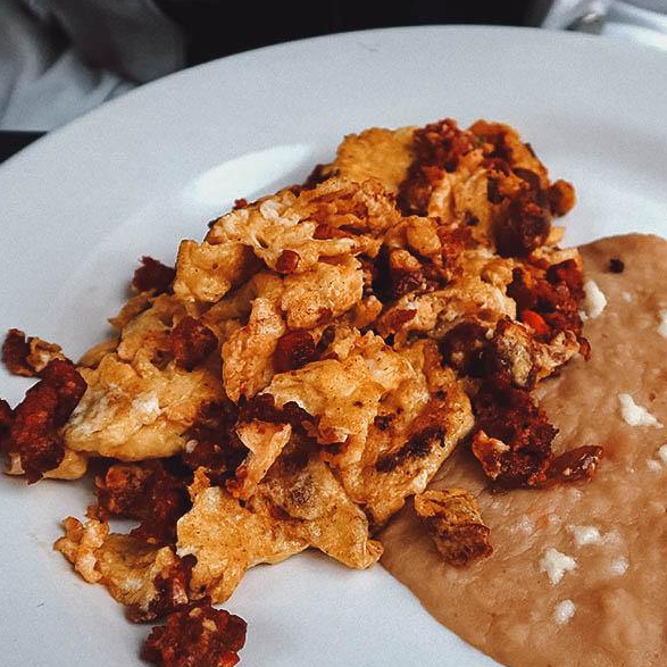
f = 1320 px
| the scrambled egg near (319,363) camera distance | 24.5 cm |
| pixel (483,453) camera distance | 25.1 cm |
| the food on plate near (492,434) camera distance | 25.5 cm |
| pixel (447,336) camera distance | 26.4 cm |
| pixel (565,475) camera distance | 25.0 cm |
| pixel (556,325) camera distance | 27.1 cm |
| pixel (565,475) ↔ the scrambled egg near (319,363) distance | 5.1 cm |
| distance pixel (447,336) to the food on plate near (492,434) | 2.3 cm |
